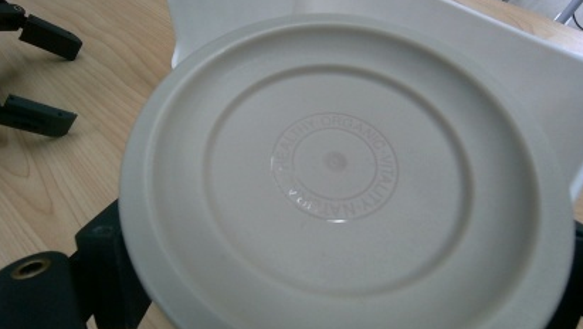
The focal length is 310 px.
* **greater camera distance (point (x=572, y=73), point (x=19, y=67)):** Point (x=19, y=67)
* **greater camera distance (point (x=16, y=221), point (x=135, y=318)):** Point (x=16, y=221)
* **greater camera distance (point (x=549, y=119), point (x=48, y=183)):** Point (x=48, y=183)
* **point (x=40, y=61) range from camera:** 28.4 centimeters
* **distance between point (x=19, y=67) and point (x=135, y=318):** 32.7 centimeters
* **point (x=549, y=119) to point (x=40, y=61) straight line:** 40.7 centimeters
